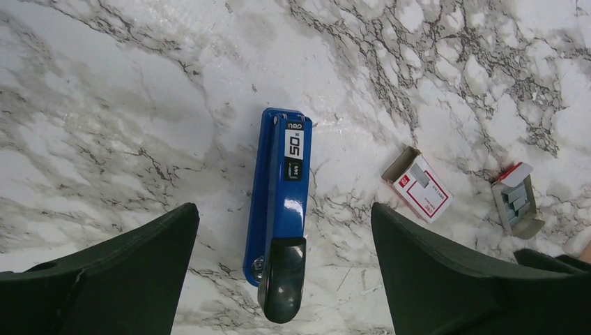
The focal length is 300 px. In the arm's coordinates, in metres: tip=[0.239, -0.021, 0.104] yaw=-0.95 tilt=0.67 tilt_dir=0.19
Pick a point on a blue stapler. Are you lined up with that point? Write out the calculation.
Blue stapler: at (276, 241)
Going straight down, the gripper lands at: (249, 164)
Error right in the picture ≈ 0.007 m
Error up in the picture ≈ -0.042 m
Picture right, in the arm's axes = (cos(yaw), sin(yaw)) = (cos(-0.95), sin(-0.95)) = (0.582, -0.813)
Picture up, in the arm's axes = (-sin(yaw), cos(yaw)) = (0.813, 0.582)
Move = error right × picture right + error up × picture up = 0.007 × (0.582, -0.813) + (-0.042) × (0.813, 0.582) = (-0.030, -0.030) m
Target = tip + move = (0.239, -0.021) + (-0.030, -0.030) = (0.209, -0.051) m
Length of the move = √((-0.030)² + (-0.030)²) = 0.042 m
Lined up (within 0.02 m)? 0.042 ≥ 0.02, so no
